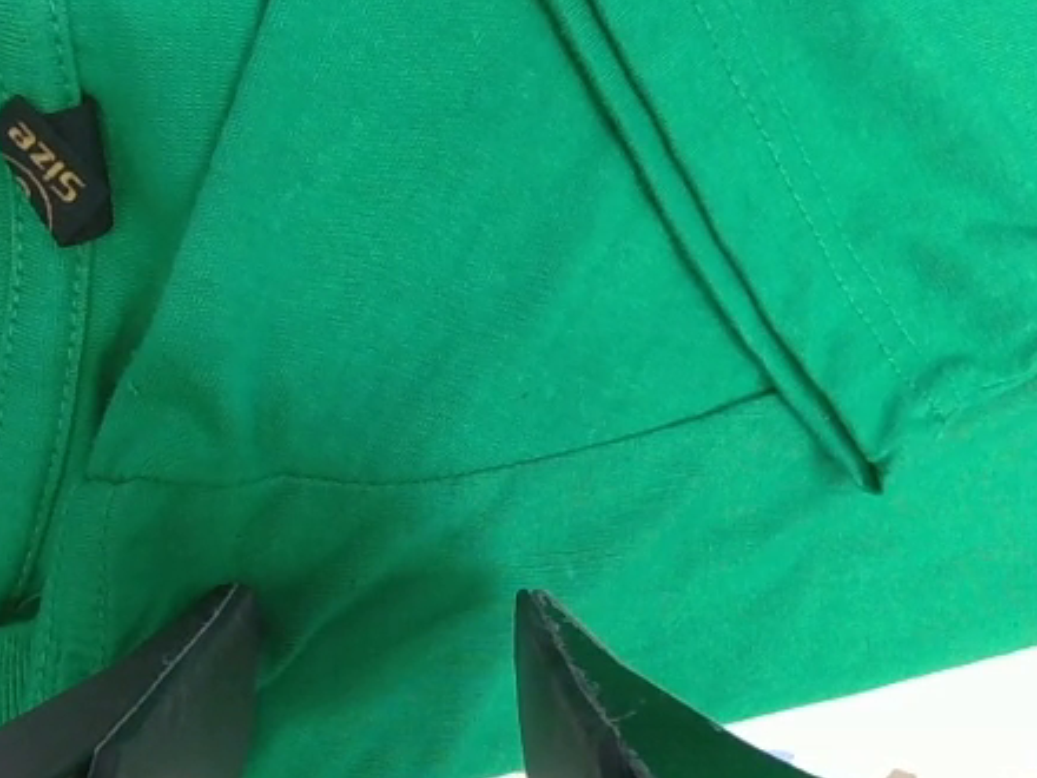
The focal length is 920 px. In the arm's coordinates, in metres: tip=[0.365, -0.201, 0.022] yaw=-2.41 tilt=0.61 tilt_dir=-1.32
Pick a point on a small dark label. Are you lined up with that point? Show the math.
Small dark label: pixel (53, 152)
Spot straight below the gripper: (363, 578)
Offset right in the picture ≈ -0.043 m
Offset up in the picture ≈ 0.069 m
Picture right, in the arm's axes = (cos(yaw), sin(yaw)) = (cos(-2.41), sin(-2.41)) = (-0.744, -0.668)
Picture up, in the arm's axes = (-sin(yaw), cos(yaw)) = (0.668, -0.744)
Move = offset right × picture right + offset up × picture up = -0.043 × (-0.744, -0.668) + 0.069 × (0.668, -0.744) = (0.078, -0.023) m
Target = tip + move = (0.365, -0.201) + (0.078, -0.023) = (0.443, -0.224) m
Length of the move = √(0.078² + (-0.023)²) = 0.081 m
Lined up (within 0.02 m)? 0.081 ≥ 0.02, so no
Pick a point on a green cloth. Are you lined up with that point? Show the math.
Green cloth: pixel (670, 258)
Spot straight below the gripper: (363, 578)
Offset right in the picture ≈ 0.056 m
Offset up in the picture ≈ 0.053 m
Picture right, in the arm's axes = (cos(yaw), sin(yaw)) = (cos(-2.41), sin(-2.41)) = (-0.744, -0.668)
Picture up, in the arm's axes = (-sin(yaw), cos(yaw)) = (0.668, -0.744)
Move = offset right × picture right + offset up × picture up = 0.056 × (-0.744, -0.668) + 0.053 × (0.668, -0.744) = (-0.006, -0.077) m
Target = tip + move = (0.365, -0.201) + (-0.006, -0.077) = (0.359, -0.278) m
Length of the move = √((-0.006)² + (-0.077)²) = 0.077 m
Lined up (within 0.02 m)? 0.077 ≥ 0.02, so no
